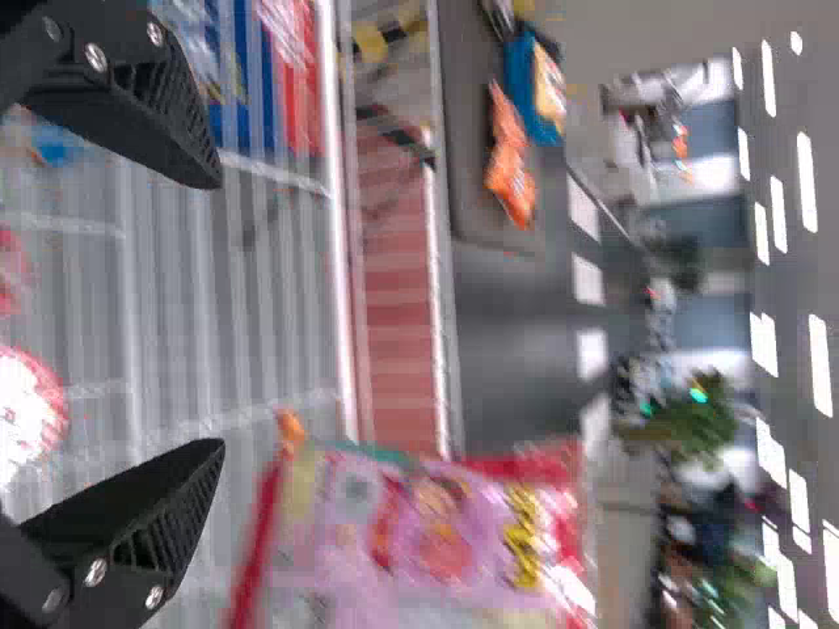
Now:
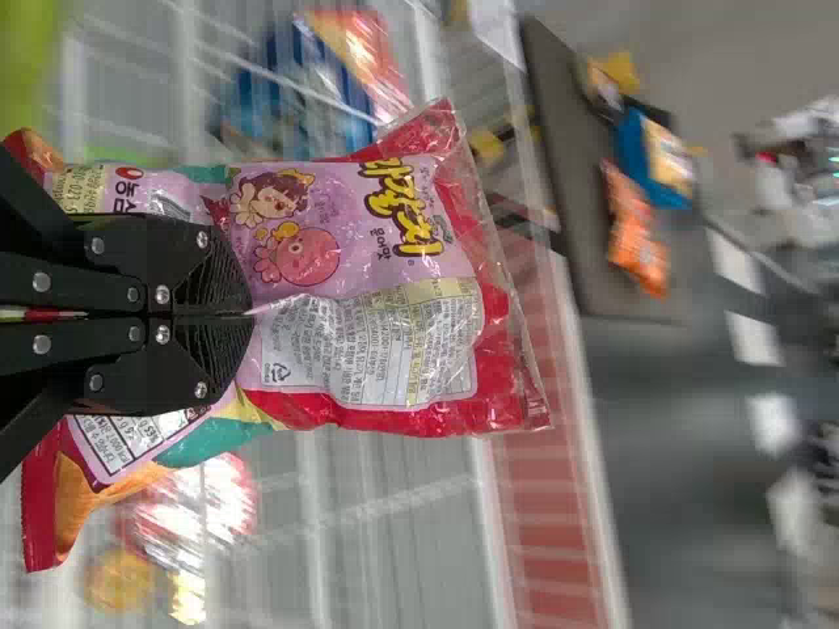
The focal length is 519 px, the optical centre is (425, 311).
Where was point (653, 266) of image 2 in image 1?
[521, 196]
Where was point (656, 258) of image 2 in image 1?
[524, 189]
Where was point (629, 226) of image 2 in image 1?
[507, 153]
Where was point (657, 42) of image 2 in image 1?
out of view
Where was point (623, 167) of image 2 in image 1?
[508, 92]
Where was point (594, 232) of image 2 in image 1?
[473, 155]
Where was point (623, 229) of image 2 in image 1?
[501, 155]
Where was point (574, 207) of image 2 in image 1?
[458, 123]
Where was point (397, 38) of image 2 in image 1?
out of view
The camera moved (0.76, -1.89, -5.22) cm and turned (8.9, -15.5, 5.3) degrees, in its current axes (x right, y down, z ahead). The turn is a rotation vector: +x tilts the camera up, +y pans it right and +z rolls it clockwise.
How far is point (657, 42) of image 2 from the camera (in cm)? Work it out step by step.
Same point in image 1: out of view, so can't triangulate
Estimated depth ≈ 159.1 cm
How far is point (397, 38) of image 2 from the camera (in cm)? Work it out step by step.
Same point in image 1: out of view, so can't triangulate
Estimated depth ≈ 53.4 cm
